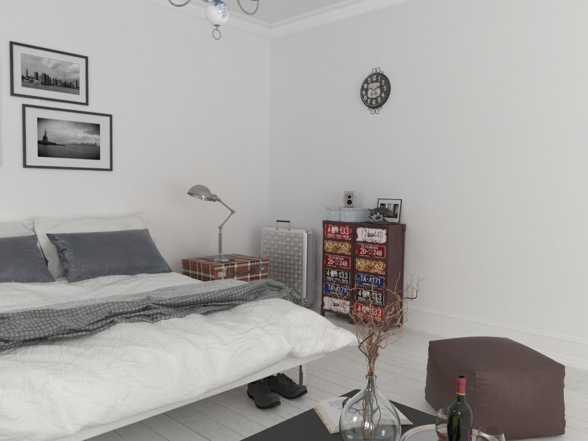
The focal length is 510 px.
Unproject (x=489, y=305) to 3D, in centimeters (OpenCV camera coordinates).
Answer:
(156, 68, 406)

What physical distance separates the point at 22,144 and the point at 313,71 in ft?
9.28

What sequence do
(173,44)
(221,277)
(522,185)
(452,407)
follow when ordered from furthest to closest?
(173,44) → (221,277) → (522,185) → (452,407)

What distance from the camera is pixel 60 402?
194 centimetres

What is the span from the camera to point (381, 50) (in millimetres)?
4684

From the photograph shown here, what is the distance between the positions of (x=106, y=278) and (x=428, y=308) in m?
2.66

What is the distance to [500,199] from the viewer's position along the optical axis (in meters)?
3.97

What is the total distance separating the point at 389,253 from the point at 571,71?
1925 mm

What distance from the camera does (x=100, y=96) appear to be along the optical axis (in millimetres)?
4344

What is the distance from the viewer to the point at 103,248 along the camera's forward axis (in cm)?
380

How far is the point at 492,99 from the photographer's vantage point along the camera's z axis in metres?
3.99

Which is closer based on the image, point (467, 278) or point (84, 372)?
point (84, 372)

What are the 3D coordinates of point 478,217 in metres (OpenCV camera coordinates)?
(1.49, -0.03, 4.10)

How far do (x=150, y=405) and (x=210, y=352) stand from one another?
394mm

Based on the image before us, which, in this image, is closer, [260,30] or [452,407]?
[452,407]

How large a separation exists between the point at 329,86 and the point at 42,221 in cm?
292

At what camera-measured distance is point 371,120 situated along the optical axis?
4.79 m

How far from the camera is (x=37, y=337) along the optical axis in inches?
88.7

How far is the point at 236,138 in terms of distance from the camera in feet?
17.8

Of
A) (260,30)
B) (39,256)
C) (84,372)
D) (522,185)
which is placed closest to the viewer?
(84,372)

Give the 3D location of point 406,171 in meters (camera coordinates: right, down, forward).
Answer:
(1.01, -0.43, 4.54)

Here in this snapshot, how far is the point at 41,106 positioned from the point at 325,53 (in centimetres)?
270

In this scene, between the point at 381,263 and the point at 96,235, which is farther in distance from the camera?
the point at 381,263
